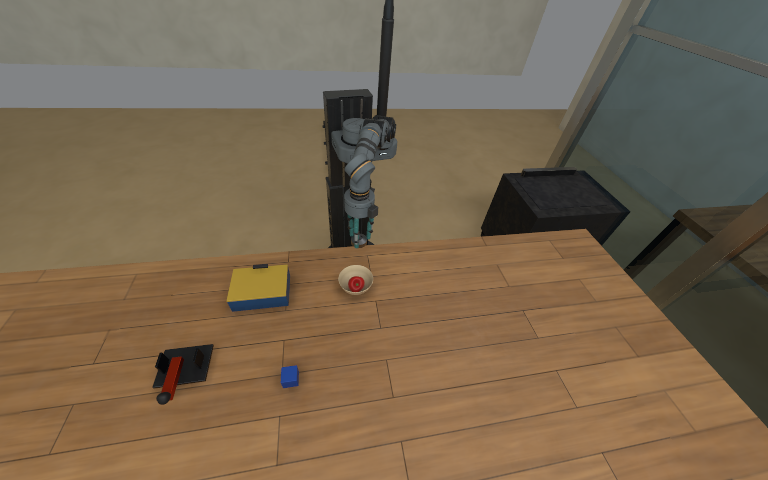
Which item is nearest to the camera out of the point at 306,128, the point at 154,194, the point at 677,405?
the point at 677,405

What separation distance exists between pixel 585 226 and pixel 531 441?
1669 millimetres

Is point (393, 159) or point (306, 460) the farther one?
point (393, 159)

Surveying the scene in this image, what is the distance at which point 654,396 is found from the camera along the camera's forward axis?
110.4cm

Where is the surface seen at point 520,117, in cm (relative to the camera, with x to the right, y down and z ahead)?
(220.4, -197.8, 489.4)

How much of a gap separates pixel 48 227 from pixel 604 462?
391.5 cm

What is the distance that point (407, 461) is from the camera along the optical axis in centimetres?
91.3

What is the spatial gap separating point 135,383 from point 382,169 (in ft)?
9.656

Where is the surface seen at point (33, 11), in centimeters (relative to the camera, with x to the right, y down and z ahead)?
(-523.0, -341.0, 452.4)

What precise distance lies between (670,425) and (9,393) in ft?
7.137

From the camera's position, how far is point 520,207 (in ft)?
7.062

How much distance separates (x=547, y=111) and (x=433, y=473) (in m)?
5.781

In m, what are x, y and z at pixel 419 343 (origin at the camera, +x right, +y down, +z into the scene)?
(0.138, 0.403, 1.181)

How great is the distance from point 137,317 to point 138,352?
15.7 centimetres

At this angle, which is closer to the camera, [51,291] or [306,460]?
[306,460]

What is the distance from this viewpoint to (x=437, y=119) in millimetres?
4606

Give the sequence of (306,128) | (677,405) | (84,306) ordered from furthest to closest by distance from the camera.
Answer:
(306,128), (84,306), (677,405)

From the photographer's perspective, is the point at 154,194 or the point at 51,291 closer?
the point at 51,291

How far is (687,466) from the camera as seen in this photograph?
0.958m

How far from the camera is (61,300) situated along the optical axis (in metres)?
1.197

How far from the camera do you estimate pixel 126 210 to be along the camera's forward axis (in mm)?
2740

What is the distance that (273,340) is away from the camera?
3.760 ft

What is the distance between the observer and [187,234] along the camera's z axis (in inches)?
101.99
